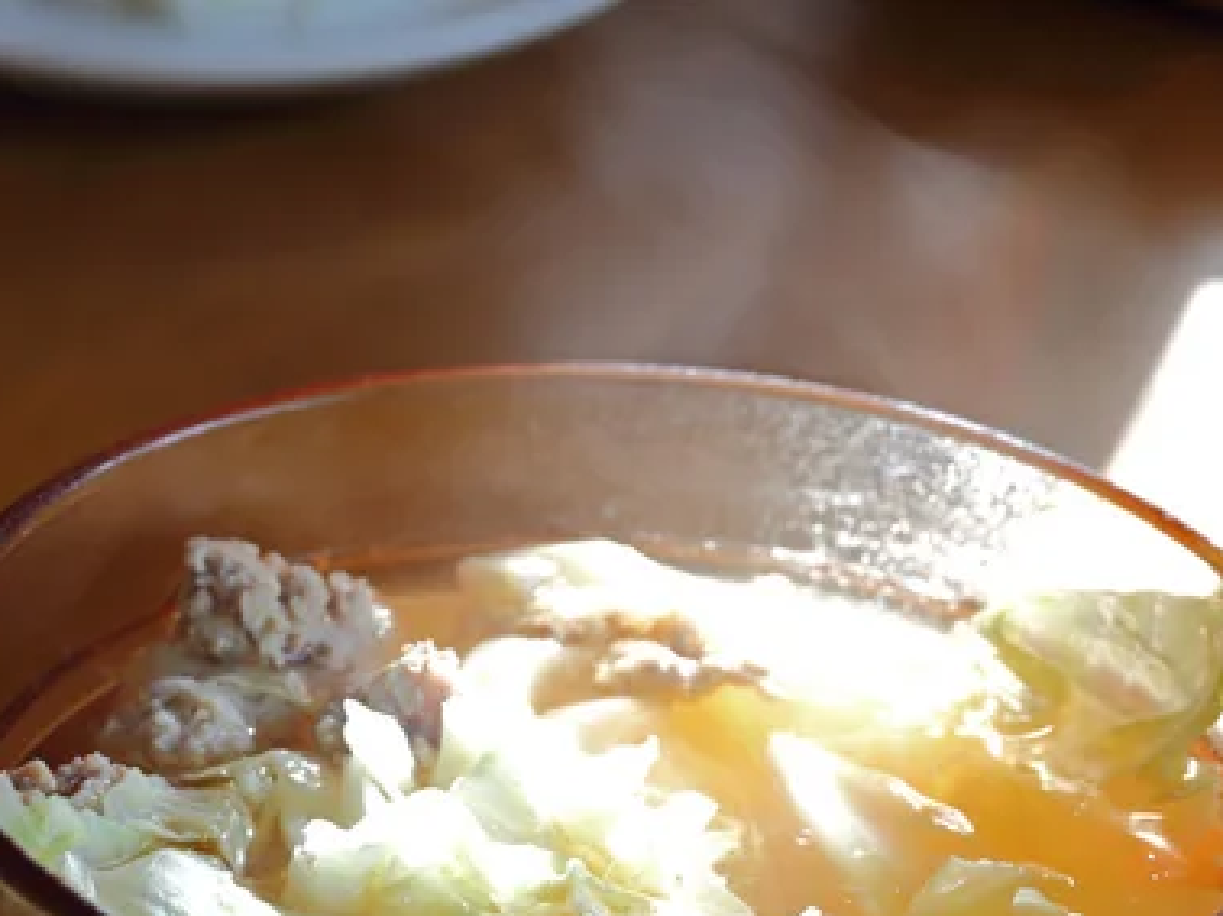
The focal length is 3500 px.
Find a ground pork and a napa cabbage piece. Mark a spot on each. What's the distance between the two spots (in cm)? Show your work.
Ground pork: pixel (276, 610), depth ≈ 37.4 cm
Napa cabbage piece: pixel (1127, 674), depth ≈ 36.3 cm
Offset across the image ≈ 8.9 cm
Depth offset = 37.4 - 36.3 = 1.1 cm
Total distance = sqrt(offset across the image^2 + depth offset^2) = sqrt(8.9^2 + 1.1^2) = 9.0 cm
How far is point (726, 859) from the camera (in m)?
0.344
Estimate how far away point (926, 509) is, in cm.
39.3
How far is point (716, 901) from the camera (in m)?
0.335
